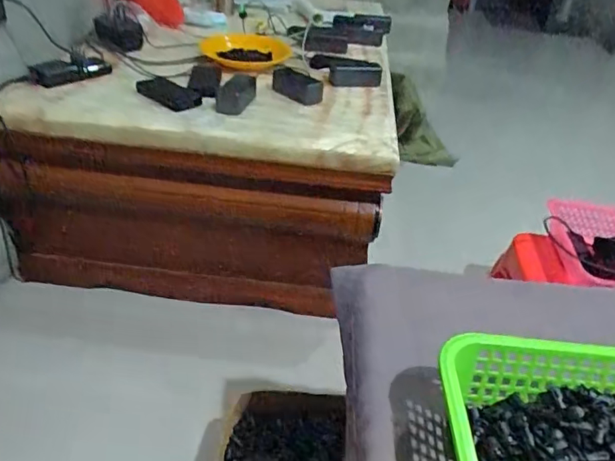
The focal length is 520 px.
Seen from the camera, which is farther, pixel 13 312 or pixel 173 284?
pixel 173 284

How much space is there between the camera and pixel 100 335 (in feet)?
3.69

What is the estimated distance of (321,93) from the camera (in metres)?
1.14

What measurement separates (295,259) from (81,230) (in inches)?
19.46

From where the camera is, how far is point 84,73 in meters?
1.18

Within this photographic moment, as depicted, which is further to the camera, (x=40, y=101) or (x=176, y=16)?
(x=176, y=16)

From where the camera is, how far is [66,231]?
3.917 feet

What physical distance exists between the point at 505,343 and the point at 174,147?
795mm

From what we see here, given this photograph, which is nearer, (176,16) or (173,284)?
(173,284)

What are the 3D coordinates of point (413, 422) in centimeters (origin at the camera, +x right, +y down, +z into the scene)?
(9.6, 17.4, 47.1)

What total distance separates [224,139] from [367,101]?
404 mm

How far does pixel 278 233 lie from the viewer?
1.14 meters

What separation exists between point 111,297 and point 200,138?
0.49 meters

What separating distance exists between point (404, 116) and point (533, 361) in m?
1.42

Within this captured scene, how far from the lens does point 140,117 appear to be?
1055mm

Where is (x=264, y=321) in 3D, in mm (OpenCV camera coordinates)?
(-106, 224, 1276)

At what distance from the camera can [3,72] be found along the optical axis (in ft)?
3.68

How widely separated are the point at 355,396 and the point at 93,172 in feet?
2.59

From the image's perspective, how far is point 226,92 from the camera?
1.15 metres

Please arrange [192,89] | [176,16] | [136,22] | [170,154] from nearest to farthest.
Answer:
[170,154], [192,89], [136,22], [176,16]

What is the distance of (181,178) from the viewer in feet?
3.60

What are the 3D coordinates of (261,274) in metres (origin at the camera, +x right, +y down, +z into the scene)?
(-0.107, 0.102, 1.194)

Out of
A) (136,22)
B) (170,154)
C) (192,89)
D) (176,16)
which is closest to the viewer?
(170,154)
